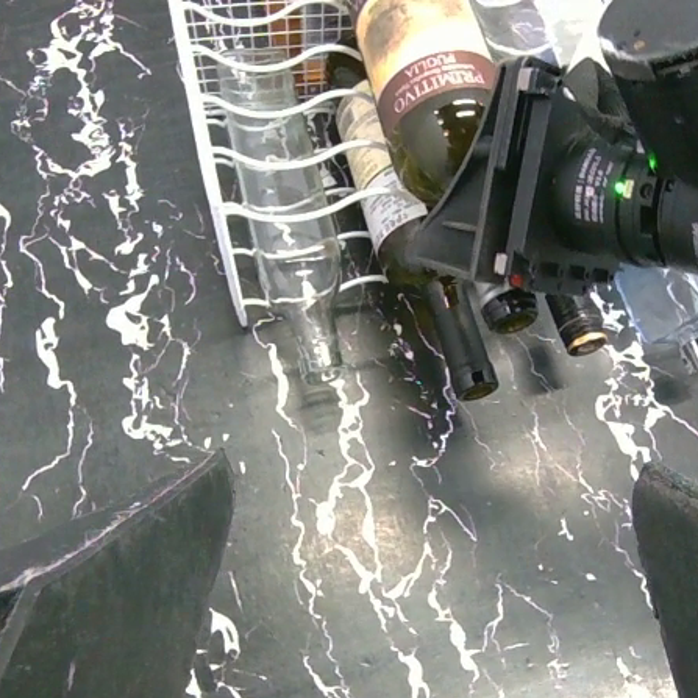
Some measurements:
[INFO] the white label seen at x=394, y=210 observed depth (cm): 45.1
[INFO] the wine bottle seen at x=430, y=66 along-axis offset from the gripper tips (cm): 28.1
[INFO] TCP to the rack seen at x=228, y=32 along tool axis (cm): 41.3
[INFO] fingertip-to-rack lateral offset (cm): 14.7 left
